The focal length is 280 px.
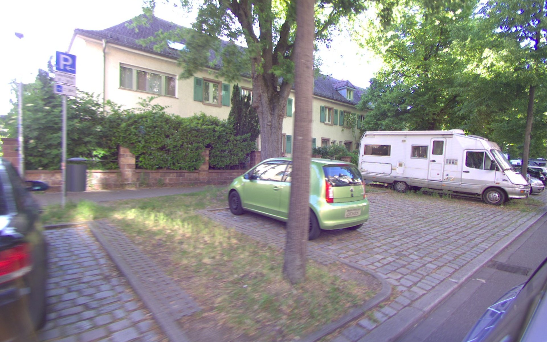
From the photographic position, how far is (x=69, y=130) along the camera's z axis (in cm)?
916

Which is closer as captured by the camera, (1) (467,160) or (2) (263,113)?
(2) (263,113)

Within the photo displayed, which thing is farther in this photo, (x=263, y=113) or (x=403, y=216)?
(x=263, y=113)

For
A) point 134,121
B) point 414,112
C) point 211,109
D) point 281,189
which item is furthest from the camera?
point 414,112

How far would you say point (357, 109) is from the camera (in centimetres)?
2775

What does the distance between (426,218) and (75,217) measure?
26.9 ft

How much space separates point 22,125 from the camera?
933cm

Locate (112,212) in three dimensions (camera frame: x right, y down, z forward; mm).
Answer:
(-3447, 942, 6192)

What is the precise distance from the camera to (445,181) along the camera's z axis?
12.2 meters

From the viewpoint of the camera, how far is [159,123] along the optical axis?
11385mm

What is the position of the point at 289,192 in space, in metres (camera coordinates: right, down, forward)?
(0.38, 0.46, 5.56)

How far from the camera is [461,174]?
38.6 feet

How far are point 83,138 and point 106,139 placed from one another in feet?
2.76

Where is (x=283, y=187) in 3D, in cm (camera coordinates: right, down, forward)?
(28, 38, 564)

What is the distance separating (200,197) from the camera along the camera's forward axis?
8408 millimetres

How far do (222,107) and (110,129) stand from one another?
8344mm

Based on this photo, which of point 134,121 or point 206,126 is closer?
point 134,121

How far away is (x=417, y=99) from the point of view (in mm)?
19311

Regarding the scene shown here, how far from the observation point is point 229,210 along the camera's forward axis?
24.5 feet

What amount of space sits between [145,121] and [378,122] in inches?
661

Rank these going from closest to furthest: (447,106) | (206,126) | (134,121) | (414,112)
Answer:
(134,121) < (206,126) < (414,112) < (447,106)

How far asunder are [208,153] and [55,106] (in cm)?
588

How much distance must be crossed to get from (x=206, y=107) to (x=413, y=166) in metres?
11.8
